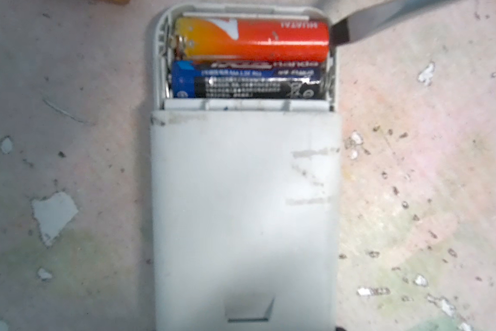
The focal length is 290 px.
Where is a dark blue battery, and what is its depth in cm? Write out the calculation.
Position in the image: (199, 79)
Opposite edges: (171, 79), (324, 80)
Apparent size = sqrt((324 - 171)^2 + (80 - 79)^2) = 153 px
Actual size: about 4.1 cm
Depth = focal length * actual size / apparent size = 290 * 4.1 / 153 = 7.8 cm
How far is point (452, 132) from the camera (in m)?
0.094
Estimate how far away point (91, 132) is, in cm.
9.1
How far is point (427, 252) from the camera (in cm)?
9.7
